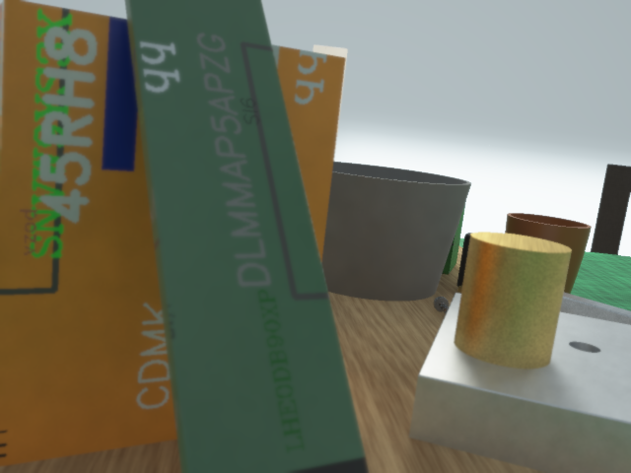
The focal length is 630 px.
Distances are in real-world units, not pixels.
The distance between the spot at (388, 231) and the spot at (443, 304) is 5.8 cm.
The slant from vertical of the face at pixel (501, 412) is 0 deg.
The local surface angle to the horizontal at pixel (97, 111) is 90 deg.
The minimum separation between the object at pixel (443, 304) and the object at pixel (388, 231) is 1.9 cm.
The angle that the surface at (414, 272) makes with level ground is 80 deg.
